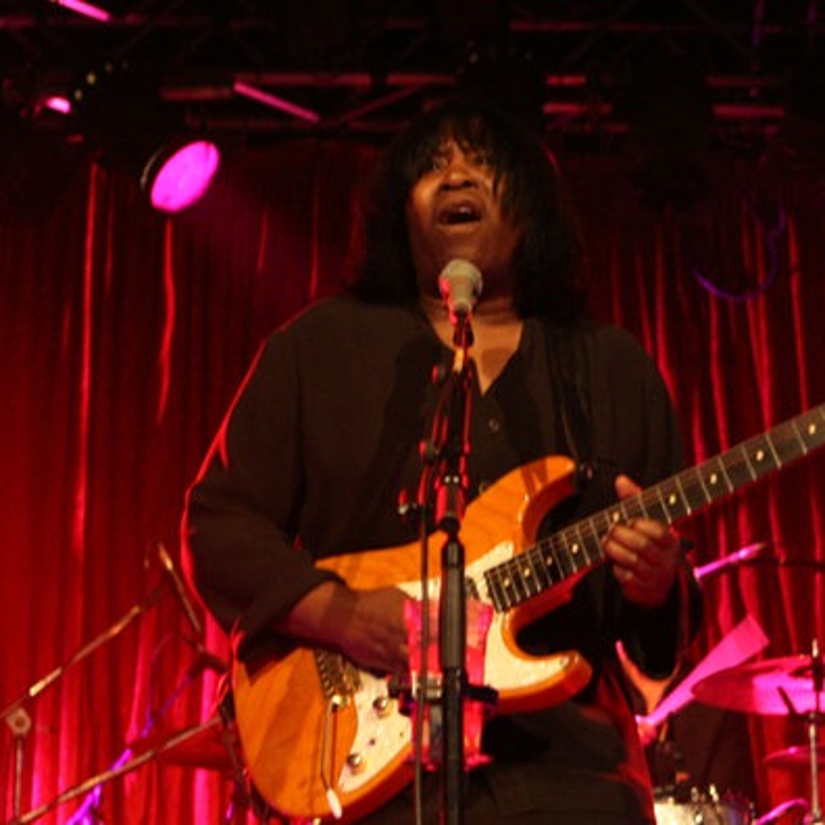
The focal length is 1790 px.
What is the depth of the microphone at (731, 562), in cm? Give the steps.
Edge pixels: (693, 577), (770, 545)
True span across the view: about 34.0 cm
Span in the image = sqrt((770 - 693)^2 + (577 - 545)^2) = 83 px
Depth = focal length * true span / span in the image = 1790 * 34.0 / 83 = 733.3 cm
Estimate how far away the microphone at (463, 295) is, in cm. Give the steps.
Edge pixels: (453, 258), (453, 323)
True span across the view: about 11.2 cm
Span in the image = 323 - 258 = 65 px
Depth = focal length * true span / span in the image = 1790 * 11.2 / 65 = 308.4 cm
